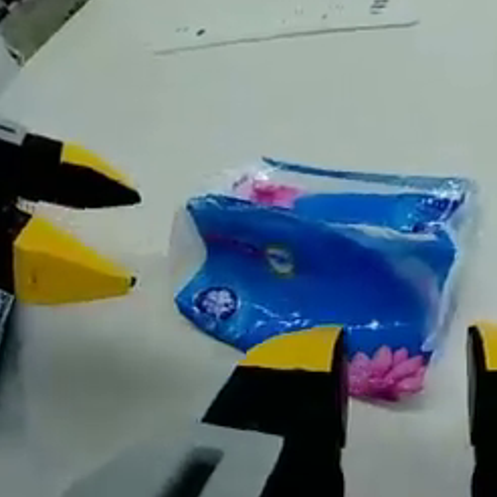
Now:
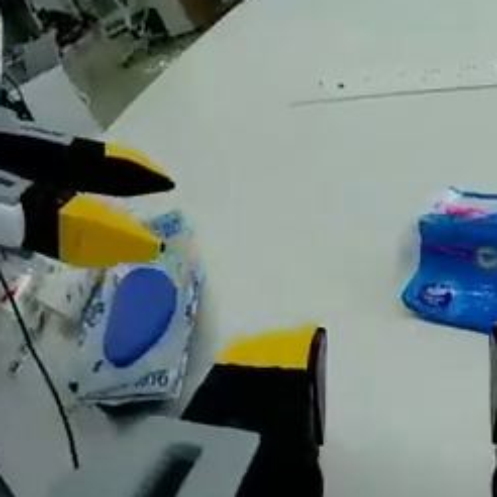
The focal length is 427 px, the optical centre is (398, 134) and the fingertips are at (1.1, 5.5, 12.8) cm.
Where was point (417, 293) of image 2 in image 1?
[196, 298]
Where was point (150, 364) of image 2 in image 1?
out of view
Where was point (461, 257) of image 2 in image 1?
[248, 256]
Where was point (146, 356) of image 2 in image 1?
out of view
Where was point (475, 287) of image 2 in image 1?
[265, 298]
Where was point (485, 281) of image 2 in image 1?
[278, 292]
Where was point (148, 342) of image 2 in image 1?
out of view
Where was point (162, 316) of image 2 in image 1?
out of view
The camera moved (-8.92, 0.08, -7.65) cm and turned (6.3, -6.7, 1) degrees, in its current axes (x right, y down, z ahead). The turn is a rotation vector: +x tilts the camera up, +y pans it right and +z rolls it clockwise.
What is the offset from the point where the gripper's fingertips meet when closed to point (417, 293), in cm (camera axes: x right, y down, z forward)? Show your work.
Same point in image 1: (196, 298)
Lens distortion: too large to triangulate
Depth by eye ≈ 26.1 cm
Right of the camera ≈ 1.2 cm
Down from the camera ≈ 10.2 cm
From the fingertips = (right, down, depth) - fingertips = (1.2, 10.2, 26.1) - (1.1, 5.5, 12.8) = (0.1, 4.7, 13.3) cm
Between the fingers? no
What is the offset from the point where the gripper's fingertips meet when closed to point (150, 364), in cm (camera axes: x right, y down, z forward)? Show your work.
Same point in image 1: out of view, so can't triangulate
Depth by eye ≈ 22.7 cm
Right of the camera ≈ -17.3 cm
Down from the camera ≈ 16.0 cm
From the fingertips = (right, down, depth) - fingertips = (-17.3, 16.0, 22.7) - (1.1, 5.5, 12.8) = (-18.4, 10.5, 9.9) cm
Between the fingers? no
